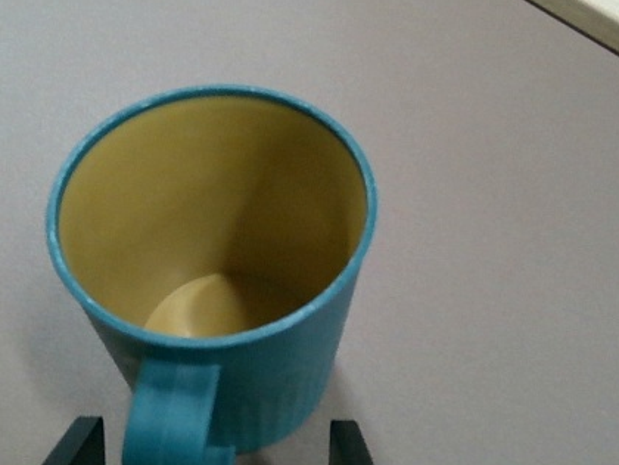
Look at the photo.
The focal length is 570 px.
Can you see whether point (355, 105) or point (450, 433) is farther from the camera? Point (355, 105).
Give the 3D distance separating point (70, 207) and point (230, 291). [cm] 9.8 centimetres.
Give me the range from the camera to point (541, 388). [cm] 21.9 centimetres.
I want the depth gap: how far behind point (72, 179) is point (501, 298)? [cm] 9.7 centimetres.
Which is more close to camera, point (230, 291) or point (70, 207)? Point (70, 207).
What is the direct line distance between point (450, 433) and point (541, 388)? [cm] 4.0 centimetres.
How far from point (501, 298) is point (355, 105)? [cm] 12.7 centimetres.
